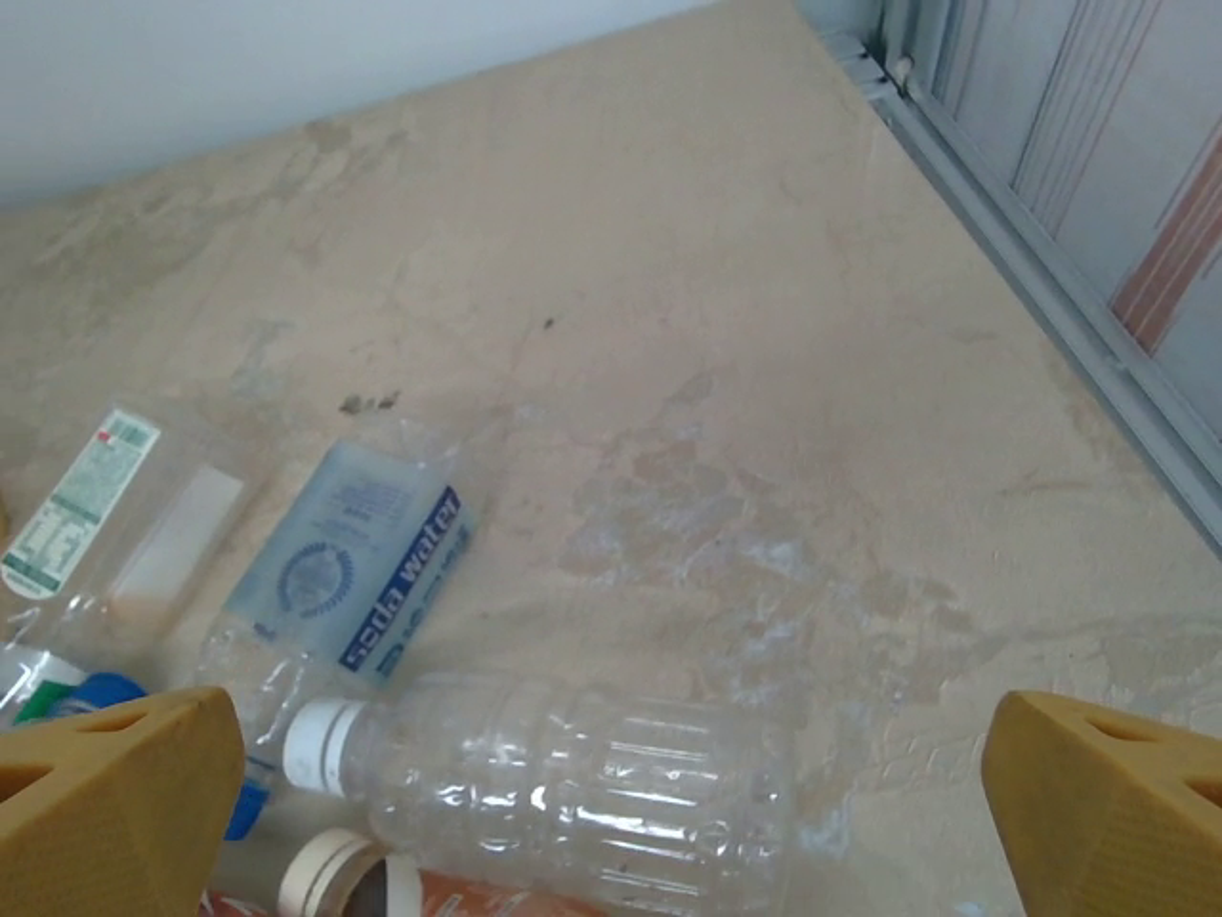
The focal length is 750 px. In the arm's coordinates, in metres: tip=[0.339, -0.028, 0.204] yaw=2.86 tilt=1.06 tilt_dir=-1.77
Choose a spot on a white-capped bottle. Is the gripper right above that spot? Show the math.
White-capped bottle: at (613, 801)
Spot straight below the gripper: (683, 846)
Error right in the image ≈ -0.019 m
Error up in the image ≈ 0.011 m
Image right, in the arm's axes = (cos(yaw), sin(yaw)) = (cos(2.86), sin(2.86)) = (-0.961, 0.278)
Image up, in the arm's axes = (-sin(yaw), cos(yaw)) = (-0.278, -0.961)
Move = error right × image right + error up × image up = -0.019 × (-0.961, 0.278) + 0.011 × (-0.278, -0.961) = (0.015, -0.016) m
New position = tip + move = (0.339, -0.028) + (0.015, -0.016) = (0.354, -0.044) m
Length of the move = √(0.015² + (-0.016)²) = 0.022 m
Lined up (within 0.02 m)? 0.022 ≥ 0.02, so no
